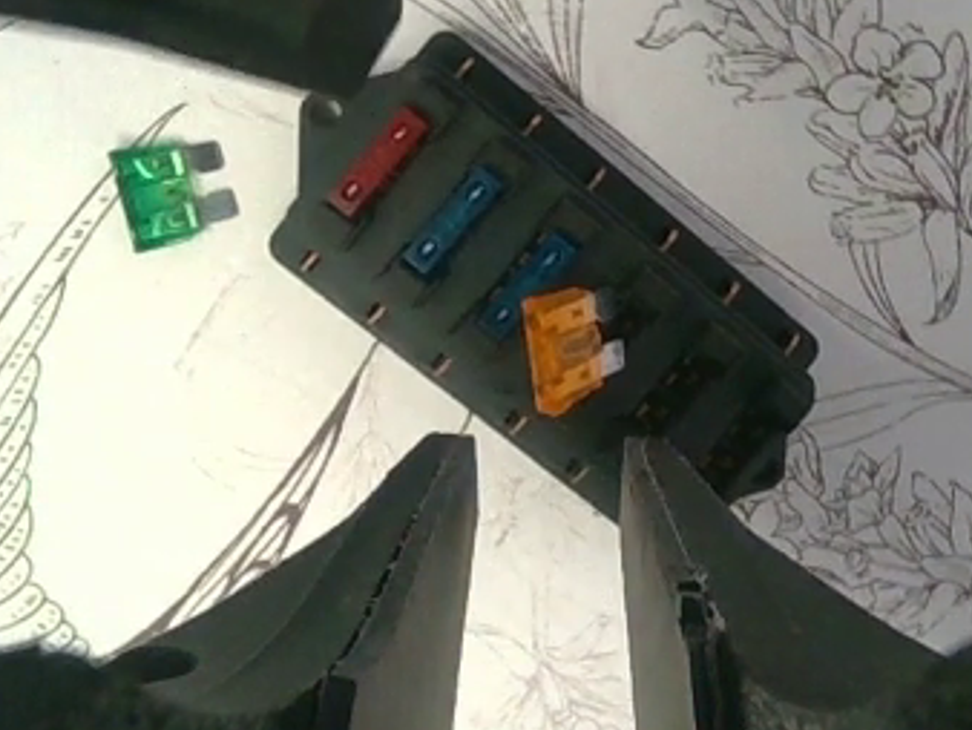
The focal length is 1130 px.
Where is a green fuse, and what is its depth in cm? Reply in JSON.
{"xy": [156, 176], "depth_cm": 20.5}
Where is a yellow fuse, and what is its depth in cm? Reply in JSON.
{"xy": [570, 360], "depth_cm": 18.5}
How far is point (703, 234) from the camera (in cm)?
22.0
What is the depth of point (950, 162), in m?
0.223
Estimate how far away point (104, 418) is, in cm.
21.3
